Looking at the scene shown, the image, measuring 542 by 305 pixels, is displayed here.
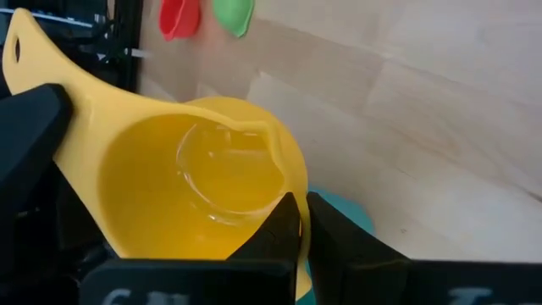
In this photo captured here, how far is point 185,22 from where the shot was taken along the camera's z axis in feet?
1.169

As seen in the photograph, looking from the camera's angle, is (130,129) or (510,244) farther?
(510,244)

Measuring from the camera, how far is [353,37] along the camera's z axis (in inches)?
8.52

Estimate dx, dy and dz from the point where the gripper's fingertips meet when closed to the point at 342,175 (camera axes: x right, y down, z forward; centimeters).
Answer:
(4.9, -0.2, 12.5)

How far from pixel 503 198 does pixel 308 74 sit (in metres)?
0.170

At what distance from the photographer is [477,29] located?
161 mm

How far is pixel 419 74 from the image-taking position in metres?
0.185

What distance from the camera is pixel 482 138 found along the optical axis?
164mm

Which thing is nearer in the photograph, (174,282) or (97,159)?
(174,282)

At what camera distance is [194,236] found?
13.0cm

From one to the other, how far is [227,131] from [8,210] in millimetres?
88

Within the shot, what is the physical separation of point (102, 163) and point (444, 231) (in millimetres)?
203

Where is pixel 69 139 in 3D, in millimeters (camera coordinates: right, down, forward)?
(-80, -6, 106)

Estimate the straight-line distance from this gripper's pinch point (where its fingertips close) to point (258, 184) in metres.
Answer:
0.025

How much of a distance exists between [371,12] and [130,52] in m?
0.458

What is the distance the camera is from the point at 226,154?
12.7 cm

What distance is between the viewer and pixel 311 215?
0.086 meters

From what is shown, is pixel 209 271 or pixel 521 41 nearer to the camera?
pixel 209 271

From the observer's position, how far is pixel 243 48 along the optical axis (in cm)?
31.1

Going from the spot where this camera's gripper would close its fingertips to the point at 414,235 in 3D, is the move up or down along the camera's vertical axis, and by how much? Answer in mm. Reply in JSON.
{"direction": "down", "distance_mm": 38}

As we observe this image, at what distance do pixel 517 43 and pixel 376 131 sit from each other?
0.093 m

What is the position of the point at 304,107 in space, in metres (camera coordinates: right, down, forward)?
(0.029, -0.045, 0.257)

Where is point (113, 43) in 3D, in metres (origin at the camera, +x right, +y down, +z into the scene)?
(-0.295, -0.206, 0.500)

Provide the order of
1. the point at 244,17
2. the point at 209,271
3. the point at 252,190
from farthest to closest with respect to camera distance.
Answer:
the point at 244,17 > the point at 252,190 > the point at 209,271

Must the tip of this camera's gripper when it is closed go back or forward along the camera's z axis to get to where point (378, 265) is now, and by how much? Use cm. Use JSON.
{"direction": "back", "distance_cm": 6.5}

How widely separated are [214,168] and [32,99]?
0.072m

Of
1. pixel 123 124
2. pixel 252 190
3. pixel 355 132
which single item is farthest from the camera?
pixel 355 132
